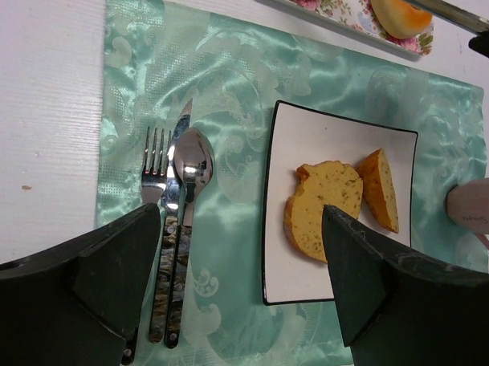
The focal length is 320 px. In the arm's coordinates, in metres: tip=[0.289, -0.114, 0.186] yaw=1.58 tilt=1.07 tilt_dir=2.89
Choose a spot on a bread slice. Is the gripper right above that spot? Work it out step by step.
Bread slice: at (332, 183)
Where the gripper would land: (171, 212)
Offset right in the image ≈ 0.168 m
Offset up in the image ≈ 0.032 m
Image right, in the arm's axes = (cos(yaw), sin(yaw)) = (cos(1.58), sin(1.58)) = (-0.009, 1.000)
Image up, in the arm's axes = (-sin(yaw), cos(yaw)) = (-1.000, -0.009)
Move = offset right * image right + offset up * image up = 0.168 * (-0.009, 1.000) + 0.032 * (-1.000, -0.009) = (-0.034, 0.168) m
Goal = tip + move = (0.289, -0.114) + (-0.034, 0.168) = (0.255, 0.054) m
Distance to move = sqrt((-0.034)^2 + 0.168^2) = 0.171 m
Lined up (within 0.02 m)? 0.171 >= 0.02, so no
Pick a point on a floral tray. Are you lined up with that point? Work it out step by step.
Floral tray: at (343, 5)
Where the gripper would land: (171, 212)
Offset right in the image ≈ 0.211 m
Offset up in the image ≈ 0.271 m
Image right, in the arm's axes = (cos(yaw), sin(yaw)) = (cos(1.58), sin(1.58)) = (-0.009, 1.000)
Image up, in the arm's axes = (-sin(yaw), cos(yaw)) = (-1.000, -0.009)
Move = offset right * image right + offset up * image up = 0.211 * (-0.009, 1.000) + 0.271 * (-1.000, -0.009) = (-0.273, 0.209) m
Goal = tip + move = (0.289, -0.114) + (-0.273, 0.209) = (0.016, 0.095) m
Distance to move = sqrt((-0.273)^2 + 0.209^2) = 0.344 m
Lined up (within 0.02 m)? 0.344 >= 0.02, so no
